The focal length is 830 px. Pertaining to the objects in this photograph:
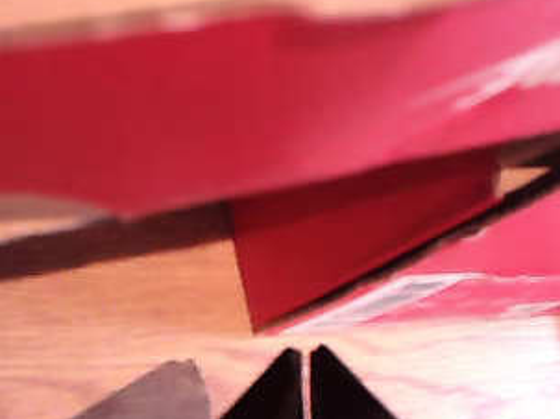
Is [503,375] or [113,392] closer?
[113,392]

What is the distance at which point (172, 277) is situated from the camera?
0.18 metres

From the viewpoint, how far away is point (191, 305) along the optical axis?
0.18 m

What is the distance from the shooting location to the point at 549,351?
0.832 feet

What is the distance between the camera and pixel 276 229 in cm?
17.3

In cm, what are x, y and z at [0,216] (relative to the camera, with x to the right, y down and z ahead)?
(-2.7, 0.1, 8.1)

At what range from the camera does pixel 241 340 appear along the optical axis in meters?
0.18

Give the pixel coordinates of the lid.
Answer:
(230, 115)

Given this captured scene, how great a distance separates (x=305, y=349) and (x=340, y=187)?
58mm

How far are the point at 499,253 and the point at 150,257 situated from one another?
0.239ft

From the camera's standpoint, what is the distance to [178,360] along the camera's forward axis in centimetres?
17.3

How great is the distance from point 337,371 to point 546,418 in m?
0.14

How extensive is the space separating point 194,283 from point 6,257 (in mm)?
42

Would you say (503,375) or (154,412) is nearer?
(154,412)

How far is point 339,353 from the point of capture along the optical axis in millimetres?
202

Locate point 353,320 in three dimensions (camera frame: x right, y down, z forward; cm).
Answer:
(1.7, 2.6, 19.2)

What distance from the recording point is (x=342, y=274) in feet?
0.50
